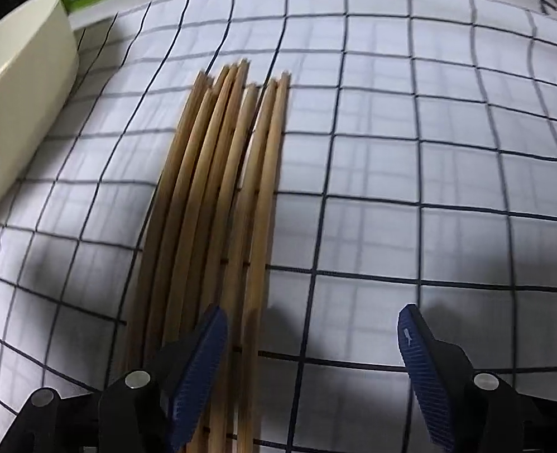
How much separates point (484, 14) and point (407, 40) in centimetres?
6.3

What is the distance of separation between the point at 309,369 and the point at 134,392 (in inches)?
3.15

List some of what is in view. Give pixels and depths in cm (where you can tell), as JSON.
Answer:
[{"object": "checked cloth", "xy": [450, 188], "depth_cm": 15.5}, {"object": "white round container", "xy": [4, 104]}]

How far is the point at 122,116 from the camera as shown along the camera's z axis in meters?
0.221

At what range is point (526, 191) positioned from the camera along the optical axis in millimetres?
145

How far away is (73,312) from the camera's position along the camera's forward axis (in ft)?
0.528

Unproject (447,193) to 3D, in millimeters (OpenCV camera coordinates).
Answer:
(83, -17, 154)

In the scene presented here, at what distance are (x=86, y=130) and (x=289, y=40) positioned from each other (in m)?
0.164

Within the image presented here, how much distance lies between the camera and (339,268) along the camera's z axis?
14.9cm

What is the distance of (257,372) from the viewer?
135mm

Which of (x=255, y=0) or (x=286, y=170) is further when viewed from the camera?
(x=255, y=0)

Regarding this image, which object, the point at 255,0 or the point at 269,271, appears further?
the point at 255,0

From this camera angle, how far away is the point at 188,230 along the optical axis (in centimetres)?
16.6

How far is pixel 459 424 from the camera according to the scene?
0.194 feet

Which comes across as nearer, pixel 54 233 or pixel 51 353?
pixel 51 353

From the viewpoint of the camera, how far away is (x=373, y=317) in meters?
0.137

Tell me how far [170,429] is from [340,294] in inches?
3.73

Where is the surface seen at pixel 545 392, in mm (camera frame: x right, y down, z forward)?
(115, 74, 104)
